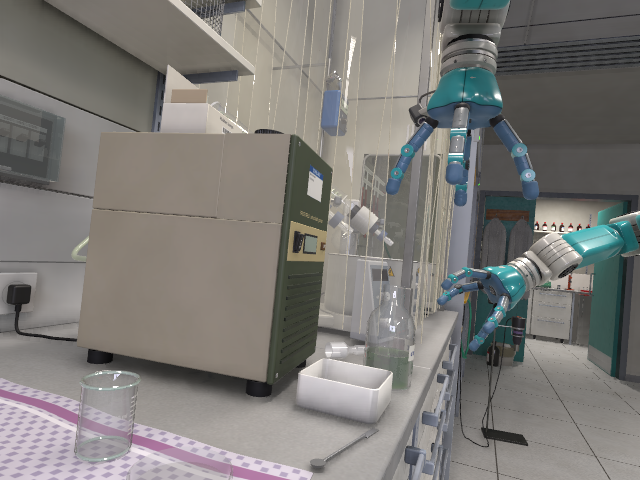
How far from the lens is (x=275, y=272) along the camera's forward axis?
60.4cm

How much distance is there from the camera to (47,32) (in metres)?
0.860

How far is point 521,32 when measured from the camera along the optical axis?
3.127 m

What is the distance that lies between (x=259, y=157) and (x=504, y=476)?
242.1cm

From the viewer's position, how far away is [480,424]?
2.955m

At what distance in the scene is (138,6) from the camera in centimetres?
82.3

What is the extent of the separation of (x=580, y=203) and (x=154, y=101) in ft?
26.967

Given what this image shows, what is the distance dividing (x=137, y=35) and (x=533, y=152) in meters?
5.317

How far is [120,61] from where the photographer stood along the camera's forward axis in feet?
3.386

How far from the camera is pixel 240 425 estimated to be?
50.5 centimetres

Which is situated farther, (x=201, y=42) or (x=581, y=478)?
(x=581, y=478)

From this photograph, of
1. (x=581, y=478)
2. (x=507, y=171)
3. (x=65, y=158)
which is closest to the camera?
(x=65, y=158)

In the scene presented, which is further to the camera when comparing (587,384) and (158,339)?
(587,384)

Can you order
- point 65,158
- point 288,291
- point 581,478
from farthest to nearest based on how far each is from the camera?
point 581,478 > point 65,158 > point 288,291

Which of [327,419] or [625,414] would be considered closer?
[327,419]

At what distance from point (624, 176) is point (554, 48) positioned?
2418 millimetres

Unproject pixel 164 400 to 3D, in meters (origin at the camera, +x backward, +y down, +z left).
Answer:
(-0.560, 0.220, 0.213)

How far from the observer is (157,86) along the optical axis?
1145mm

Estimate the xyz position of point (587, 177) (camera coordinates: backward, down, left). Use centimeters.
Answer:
(-495.8, -75.9, -324.7)

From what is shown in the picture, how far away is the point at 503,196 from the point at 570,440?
10.589 feet

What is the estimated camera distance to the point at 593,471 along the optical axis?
94.42 inches

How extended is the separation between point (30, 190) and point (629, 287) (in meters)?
5.738

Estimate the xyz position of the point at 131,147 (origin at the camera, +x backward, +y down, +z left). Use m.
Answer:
(-0.684, -0.155, 0.316)
